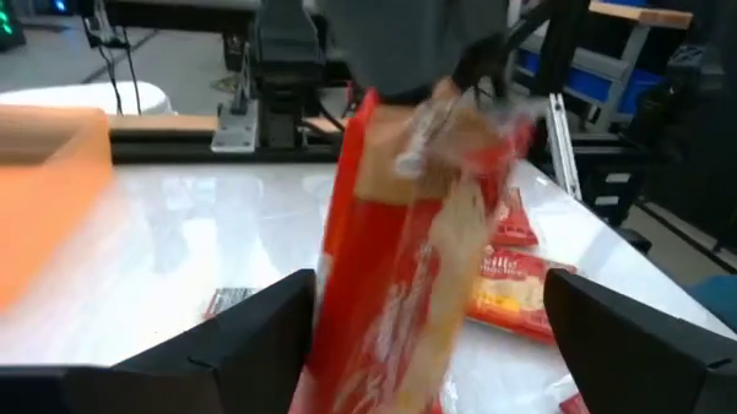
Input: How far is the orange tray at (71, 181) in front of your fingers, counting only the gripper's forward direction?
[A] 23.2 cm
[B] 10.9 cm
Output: [A] 23.2 cm
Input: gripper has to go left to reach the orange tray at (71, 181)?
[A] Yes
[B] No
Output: [A] Yes
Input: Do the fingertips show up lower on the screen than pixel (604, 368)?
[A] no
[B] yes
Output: [A] no
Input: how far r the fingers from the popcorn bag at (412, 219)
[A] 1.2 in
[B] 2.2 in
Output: [A] 1.2 in
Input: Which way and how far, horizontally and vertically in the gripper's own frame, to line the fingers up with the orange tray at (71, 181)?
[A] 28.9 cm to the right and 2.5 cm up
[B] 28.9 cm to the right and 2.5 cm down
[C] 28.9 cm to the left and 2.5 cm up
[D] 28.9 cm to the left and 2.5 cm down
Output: [D] 28.9 cm to the left and 2.5 cm down
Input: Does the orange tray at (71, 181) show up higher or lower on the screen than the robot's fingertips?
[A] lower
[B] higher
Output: [B] higher
